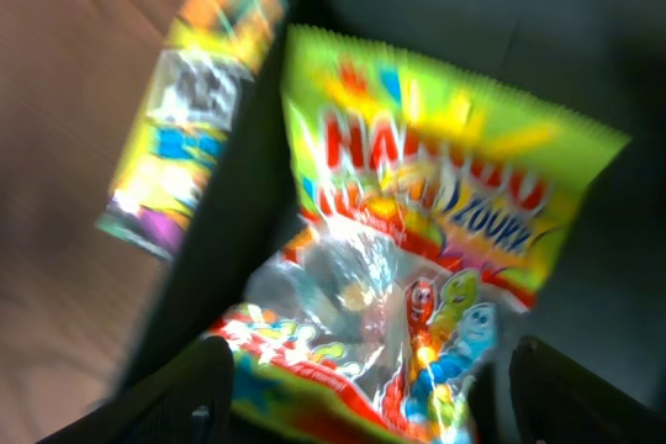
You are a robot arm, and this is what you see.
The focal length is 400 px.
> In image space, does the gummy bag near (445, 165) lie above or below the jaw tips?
above
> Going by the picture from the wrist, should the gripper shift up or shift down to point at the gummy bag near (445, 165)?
up
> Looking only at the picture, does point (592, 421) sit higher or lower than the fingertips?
lower
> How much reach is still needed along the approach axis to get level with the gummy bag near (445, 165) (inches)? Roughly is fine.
3
